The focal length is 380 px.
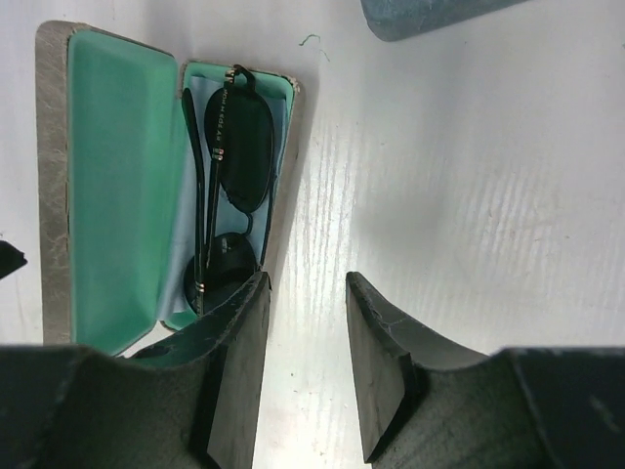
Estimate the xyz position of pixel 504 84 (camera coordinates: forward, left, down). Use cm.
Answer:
(16.1, -8.2, -6.5)

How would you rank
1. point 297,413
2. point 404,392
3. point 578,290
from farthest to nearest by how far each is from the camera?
point 297,413
point 578,290
point 404,392

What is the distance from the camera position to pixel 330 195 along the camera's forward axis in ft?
0.65

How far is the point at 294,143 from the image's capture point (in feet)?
0.64

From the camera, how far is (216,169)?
18.6 centimetres

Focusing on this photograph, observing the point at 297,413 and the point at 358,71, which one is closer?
the point at 358,71

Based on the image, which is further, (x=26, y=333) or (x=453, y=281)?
(x=26, y=333)

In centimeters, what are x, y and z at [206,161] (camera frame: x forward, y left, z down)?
(19.7, 5.5, -3.8)

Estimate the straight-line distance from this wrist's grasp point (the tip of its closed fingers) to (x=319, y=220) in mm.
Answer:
59

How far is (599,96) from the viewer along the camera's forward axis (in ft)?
0.50

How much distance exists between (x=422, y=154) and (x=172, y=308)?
0.536 ft

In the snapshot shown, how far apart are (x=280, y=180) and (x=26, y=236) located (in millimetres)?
218

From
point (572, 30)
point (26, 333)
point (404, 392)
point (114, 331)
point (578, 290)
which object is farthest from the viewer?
point (26, 333)

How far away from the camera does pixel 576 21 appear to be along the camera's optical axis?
0.15 m

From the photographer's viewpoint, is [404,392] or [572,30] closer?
[404,392]

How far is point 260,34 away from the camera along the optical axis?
0.19m

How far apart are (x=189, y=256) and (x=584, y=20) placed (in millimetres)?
209

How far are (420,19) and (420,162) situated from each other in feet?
0.20

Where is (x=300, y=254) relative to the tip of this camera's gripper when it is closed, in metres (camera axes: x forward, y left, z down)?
(0.062, 0.005, -0.007)

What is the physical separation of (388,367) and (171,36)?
0.694 feet

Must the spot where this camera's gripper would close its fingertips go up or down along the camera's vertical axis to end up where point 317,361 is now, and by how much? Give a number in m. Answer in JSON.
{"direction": "down", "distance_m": 0.057}

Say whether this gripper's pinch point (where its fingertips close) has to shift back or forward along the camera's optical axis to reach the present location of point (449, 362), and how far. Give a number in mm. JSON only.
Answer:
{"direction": "back", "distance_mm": 83}

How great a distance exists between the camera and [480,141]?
16.9cm

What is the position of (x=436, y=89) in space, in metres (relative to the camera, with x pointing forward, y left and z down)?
(0.170, -0.055, -0.066)

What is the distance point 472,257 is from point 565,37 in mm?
98

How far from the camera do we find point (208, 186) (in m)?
0.20

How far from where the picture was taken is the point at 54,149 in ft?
0.47
